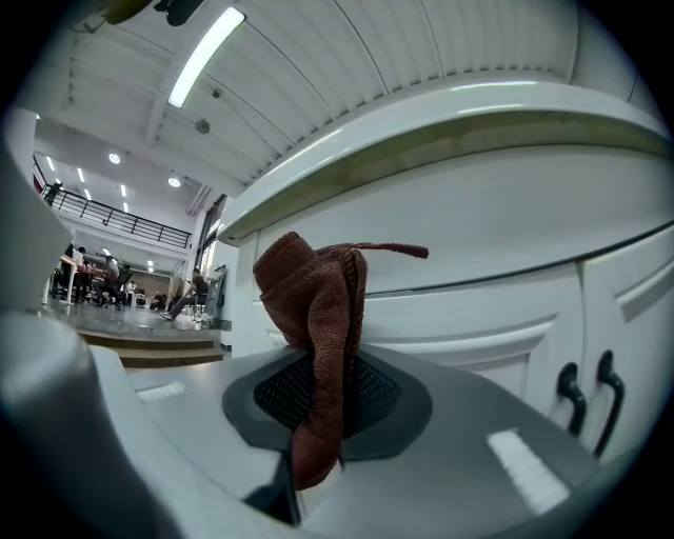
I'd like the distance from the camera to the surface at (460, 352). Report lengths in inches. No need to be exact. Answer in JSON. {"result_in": 3}
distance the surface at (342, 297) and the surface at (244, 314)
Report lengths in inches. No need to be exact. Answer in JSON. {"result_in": 6}
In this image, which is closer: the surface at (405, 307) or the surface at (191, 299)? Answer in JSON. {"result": "surface at (405, 307)"}
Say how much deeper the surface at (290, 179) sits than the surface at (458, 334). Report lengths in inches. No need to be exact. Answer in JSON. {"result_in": 2}
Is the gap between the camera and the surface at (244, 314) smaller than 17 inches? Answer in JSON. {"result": true}
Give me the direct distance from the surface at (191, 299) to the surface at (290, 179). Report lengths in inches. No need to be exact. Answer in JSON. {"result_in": 159}
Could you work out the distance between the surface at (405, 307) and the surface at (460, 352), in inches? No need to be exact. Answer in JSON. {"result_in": 2}
